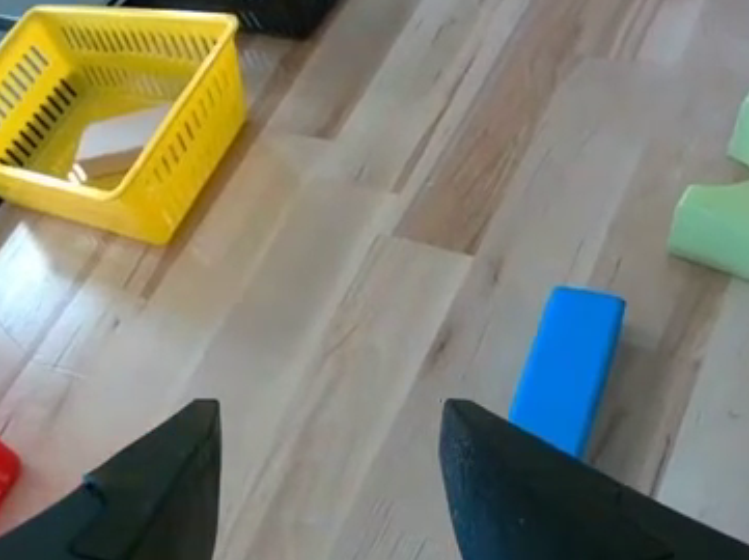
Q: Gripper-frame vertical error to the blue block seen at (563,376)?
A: 4.0 centimeters down
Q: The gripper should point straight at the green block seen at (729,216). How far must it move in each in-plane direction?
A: 13.7 centimeters to the right, 1.2 centimeters up
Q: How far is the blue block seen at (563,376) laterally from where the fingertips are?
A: 8.4 centimeters to the right
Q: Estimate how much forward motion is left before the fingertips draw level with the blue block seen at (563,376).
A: 10.8 centimeters
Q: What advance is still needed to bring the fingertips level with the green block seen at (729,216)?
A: 12.1 centimeters
